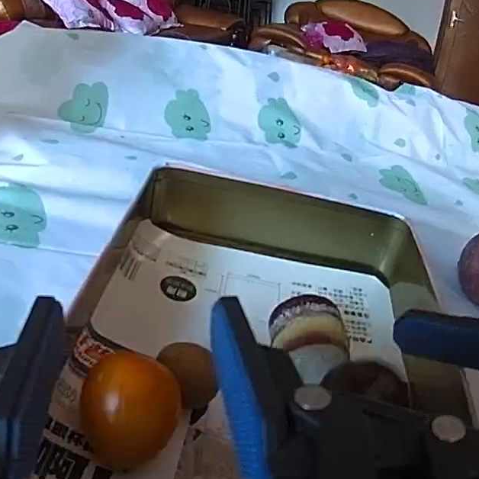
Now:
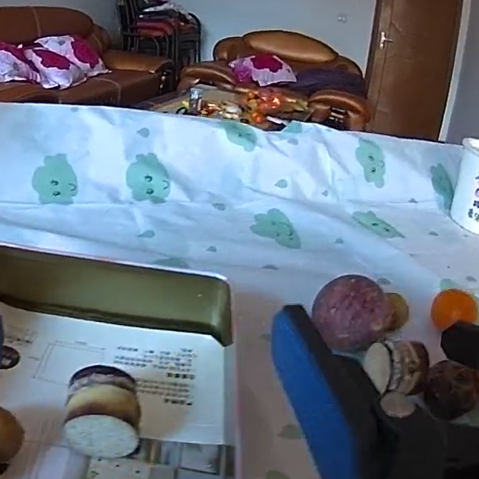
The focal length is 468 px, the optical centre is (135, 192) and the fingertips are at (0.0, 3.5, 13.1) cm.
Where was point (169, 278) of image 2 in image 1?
[348, 214]
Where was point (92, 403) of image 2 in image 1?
[314, 333]
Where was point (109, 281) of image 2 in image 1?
[280, 214]
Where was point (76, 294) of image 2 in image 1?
[245, 227]
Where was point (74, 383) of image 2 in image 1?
[282, 313]
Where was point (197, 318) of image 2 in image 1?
[364, 258]
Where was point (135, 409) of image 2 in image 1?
[346, 341]
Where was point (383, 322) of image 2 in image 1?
out of view
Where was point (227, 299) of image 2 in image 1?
[407, 238]
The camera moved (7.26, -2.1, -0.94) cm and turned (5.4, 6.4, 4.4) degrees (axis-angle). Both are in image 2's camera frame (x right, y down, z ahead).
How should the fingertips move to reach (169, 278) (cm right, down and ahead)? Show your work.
Match in image 1: (348, 214)
Lens distortion: too large to triangulate
Depth ≈ 25.6 cm
Right of the camera = (x - centre x) × depth / focal length = (169 - 135) × 25.6 / 468 = 1.9 cm
Down from the camera = (y - centre y) × depth / focal length = (278 - 192) × 25.6 / 468 = 4.7 cm
Offset = (right, down, depth) - fingertips = (1.9, 4.7, 25.6) - (0.0, 3.5, 13.1) = (1.9, 1.2, 12.5) cm
Would the fingertips close on that exact spot? no
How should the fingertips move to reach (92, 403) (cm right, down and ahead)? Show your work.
Match in image 1: (314, 333)
Lens distortion: too large to triangulate
Depth ≈ 17.7 cm
Right of the camera ≈ -1.8 cm
Down from the camera ≈ 8.6 cm
Offset = (right, down, depth) - fingertips = (-1.8, 8.6, 17.7) - (0.0, 3.5, 13.1) = (-1.8, 5.1, 4.6) cm
Would the fingertips close on that exact spot? no
